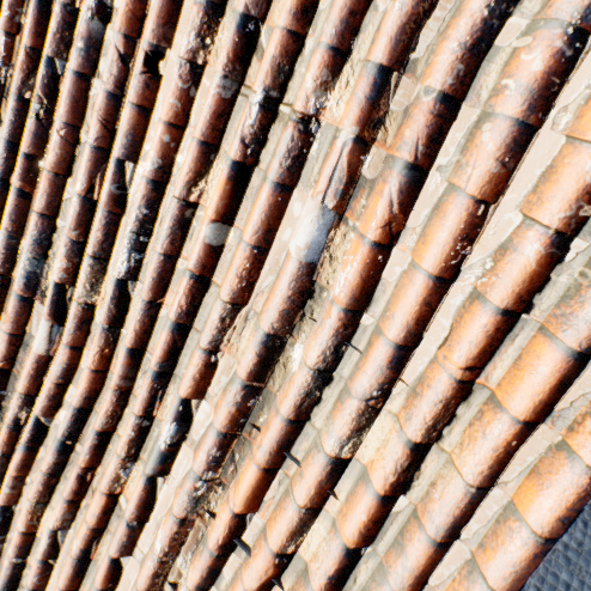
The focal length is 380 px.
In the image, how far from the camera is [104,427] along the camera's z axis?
175 cm

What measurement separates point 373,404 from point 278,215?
66 centimetres

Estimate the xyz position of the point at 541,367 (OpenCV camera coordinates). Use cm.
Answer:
(60, 17, 91)

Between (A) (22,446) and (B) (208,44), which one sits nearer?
(B) (208,44)

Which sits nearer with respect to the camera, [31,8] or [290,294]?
[290,294]

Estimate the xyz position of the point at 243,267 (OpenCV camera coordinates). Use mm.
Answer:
(-171, -99, 1289)

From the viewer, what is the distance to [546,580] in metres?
4.67

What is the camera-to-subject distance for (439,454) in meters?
1.11

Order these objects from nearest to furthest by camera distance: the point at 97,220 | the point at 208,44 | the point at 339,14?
1. the point at 339,14
2. the point at 208,44
3. the point at 97,220

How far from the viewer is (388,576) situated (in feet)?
3.92

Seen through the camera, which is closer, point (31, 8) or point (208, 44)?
point (208, 44)

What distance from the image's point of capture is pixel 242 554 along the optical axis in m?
1.55

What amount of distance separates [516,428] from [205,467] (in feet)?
3.49

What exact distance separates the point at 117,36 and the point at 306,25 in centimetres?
81

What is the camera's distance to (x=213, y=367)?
4.76 feet

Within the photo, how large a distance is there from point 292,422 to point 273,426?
0.22 feet

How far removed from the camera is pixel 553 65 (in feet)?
2.68

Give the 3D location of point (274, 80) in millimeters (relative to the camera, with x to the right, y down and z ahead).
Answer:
(-65, -679, 1157)

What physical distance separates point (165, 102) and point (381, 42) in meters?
0.79

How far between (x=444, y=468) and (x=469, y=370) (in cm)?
30

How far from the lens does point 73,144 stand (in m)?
1.67

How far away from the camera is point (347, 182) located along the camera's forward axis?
110 centimetres

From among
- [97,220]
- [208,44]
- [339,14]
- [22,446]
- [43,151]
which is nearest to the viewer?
[339,14]
